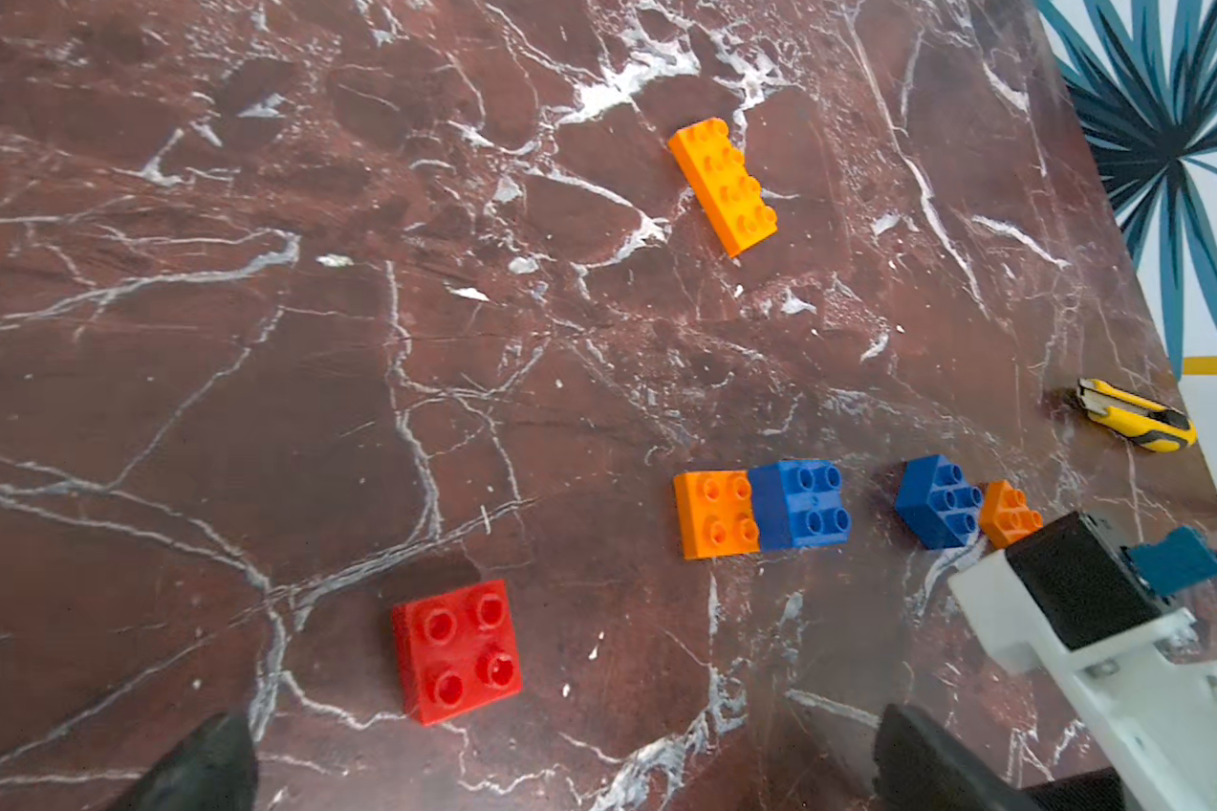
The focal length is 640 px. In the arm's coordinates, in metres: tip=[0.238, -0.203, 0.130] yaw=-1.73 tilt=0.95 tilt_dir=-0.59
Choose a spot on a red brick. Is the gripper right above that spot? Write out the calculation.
Red brick: at (456, 650)
Going straight down, the gripper lands at: (360, 685)
Offset right in the picture ≈ 0.021 m
Offset up in the picture ≈ 0.009 m
Picture right, in the arm's axes = (cos(yaw), sin(yaw)) = (cos(-1.73), sin(-1.73)) = (-0.159, -0.987)
Picture up, in the arm's axes = (-sin(yaw), cos(yaw)) = (0.987, -0.159)
Move = offset right × picture right + offset up × picture up = 0.021 × (-0.159, -0.987) + 0.009 × (0.987, -0.159) = (0.006, -0.022) m
Goal = tip + move = (0.238, -0.203) + (0.006, -0.022) = (0.244, -0.225) m
Length of the move = √(0.006² + (-0.022)²) = 0.023 m
Lined up (within 0.02 m)? 0.023 ≥ 0.02, so no
